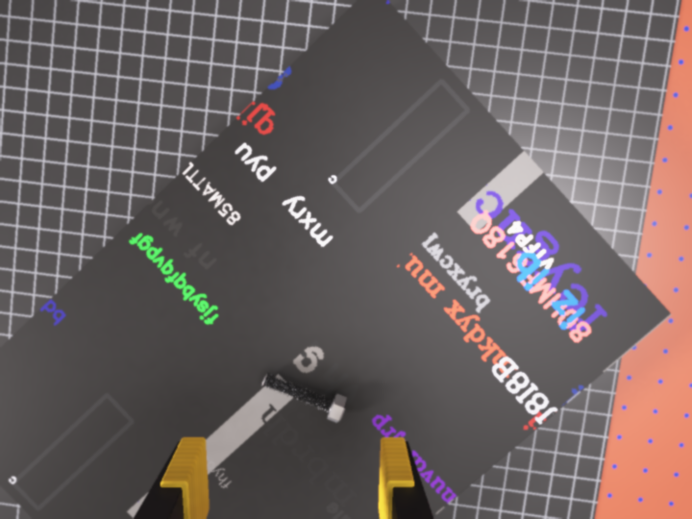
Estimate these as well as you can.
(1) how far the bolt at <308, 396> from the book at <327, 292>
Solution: Approximately 4.1 centimetres.
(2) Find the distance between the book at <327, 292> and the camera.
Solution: Depth: 22.7 centimetres.
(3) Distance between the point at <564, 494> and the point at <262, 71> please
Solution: I get 22.7 centimetres.
